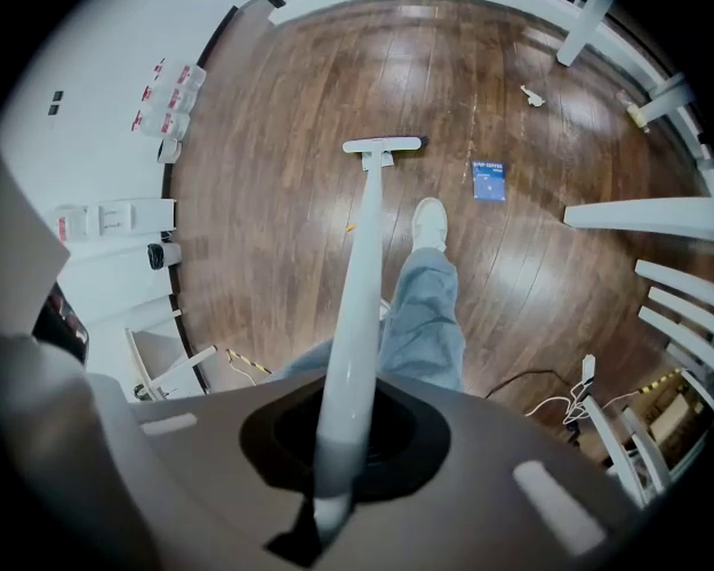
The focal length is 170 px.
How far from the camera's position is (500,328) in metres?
0.49

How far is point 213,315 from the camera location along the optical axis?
116.5cm

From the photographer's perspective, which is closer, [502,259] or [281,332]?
[502,259]

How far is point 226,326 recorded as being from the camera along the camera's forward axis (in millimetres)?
1107

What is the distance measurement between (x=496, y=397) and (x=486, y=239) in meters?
0.65

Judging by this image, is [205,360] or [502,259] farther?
[205,360]

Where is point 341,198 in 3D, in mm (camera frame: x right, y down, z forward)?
(-55, -307, 565)

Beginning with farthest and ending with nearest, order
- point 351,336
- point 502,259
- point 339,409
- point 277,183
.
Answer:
1. point 277,183
2. point 502,259
3. point 351,336
4. point 339,409

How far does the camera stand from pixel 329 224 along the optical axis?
23.89 inches

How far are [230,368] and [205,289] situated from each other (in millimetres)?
790

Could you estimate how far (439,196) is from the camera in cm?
46.0

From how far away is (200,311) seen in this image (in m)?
1.26

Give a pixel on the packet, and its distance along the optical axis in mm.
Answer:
(488, 181), 390 mm

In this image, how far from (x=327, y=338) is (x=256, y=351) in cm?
63.8

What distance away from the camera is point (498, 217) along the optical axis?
413 millimetres

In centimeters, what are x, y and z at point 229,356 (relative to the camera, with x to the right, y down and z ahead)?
(-113.0, 64.1, 125.8)

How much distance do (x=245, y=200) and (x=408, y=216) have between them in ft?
2.58

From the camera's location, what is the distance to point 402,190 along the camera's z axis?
1.611 feet

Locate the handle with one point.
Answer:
[359, 281]
